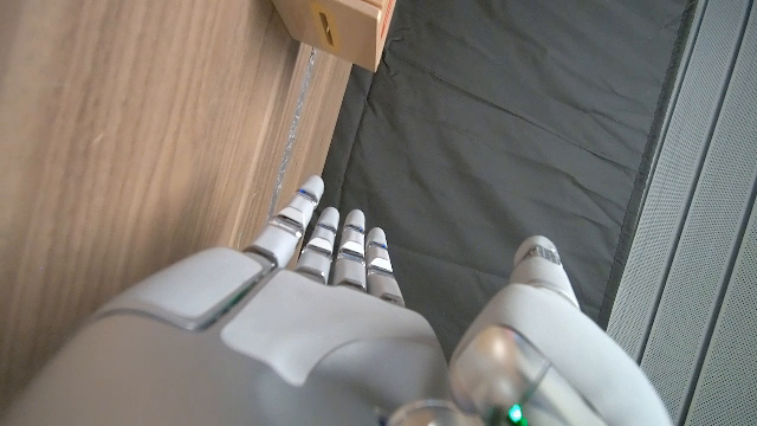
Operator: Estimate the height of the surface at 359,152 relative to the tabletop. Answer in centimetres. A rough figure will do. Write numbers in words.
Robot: six centimetres
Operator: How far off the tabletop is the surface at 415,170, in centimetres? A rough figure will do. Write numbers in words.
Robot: twenty centimetres
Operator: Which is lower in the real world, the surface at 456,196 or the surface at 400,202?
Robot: the surface at 400,202
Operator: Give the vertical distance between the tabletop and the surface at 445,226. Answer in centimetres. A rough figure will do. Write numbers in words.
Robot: thirty-one centimetres
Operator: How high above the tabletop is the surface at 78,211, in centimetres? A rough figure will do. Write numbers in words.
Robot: zero centimetres
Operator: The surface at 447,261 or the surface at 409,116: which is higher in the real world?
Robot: the surface at 447,261
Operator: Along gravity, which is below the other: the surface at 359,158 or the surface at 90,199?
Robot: the surface at 90,199
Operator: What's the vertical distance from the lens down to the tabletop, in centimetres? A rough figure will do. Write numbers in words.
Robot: twelve centimetres
